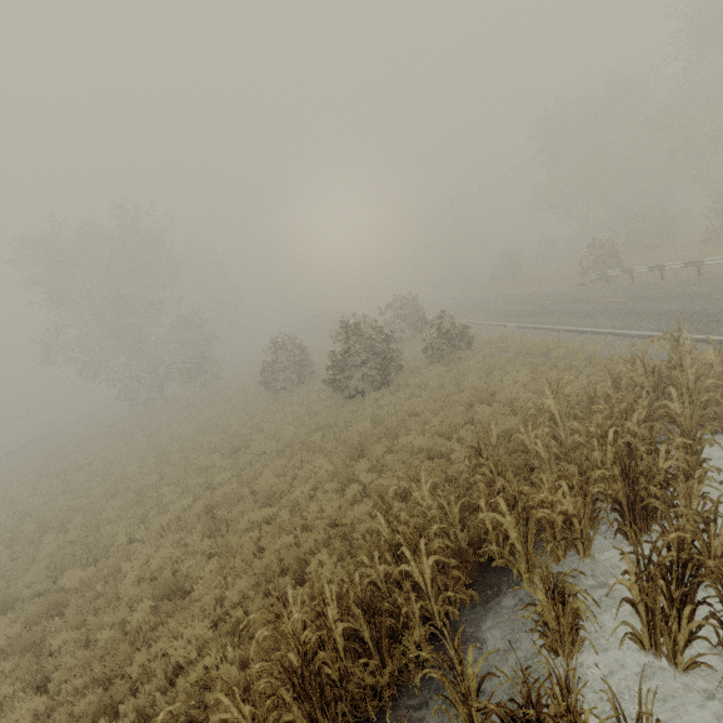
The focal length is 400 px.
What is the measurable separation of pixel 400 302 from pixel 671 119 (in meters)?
23.5

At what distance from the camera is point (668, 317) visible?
14.8 m

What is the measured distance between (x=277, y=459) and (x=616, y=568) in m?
10.7

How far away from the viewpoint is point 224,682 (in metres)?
4.47

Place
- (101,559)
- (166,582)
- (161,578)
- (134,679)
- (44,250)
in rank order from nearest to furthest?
(134,679), (166,582), (161,578), (101,559), (44,250)

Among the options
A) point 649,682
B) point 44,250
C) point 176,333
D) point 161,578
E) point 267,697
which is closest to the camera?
point 649,682

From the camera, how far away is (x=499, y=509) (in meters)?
6.17

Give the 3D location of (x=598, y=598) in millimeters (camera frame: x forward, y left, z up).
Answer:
(5704, -3455, -3454)

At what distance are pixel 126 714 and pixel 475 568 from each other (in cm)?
589

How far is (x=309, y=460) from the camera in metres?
12.9

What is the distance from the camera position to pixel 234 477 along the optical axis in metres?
13.7

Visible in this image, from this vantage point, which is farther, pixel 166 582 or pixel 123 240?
pixel 123 240

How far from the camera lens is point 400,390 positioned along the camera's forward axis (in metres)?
17.4

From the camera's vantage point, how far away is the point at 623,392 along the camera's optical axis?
879cm

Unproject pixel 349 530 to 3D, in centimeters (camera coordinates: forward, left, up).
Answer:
(868, 25, -372)

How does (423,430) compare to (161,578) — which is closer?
(161,578)

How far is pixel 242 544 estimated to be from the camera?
30.9ft

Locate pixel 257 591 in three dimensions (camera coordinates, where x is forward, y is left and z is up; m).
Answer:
(7.76, 2.04, -4.51)

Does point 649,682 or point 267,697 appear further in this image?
point 267,697

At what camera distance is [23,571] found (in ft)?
40.0

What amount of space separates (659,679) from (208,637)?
6.55 m
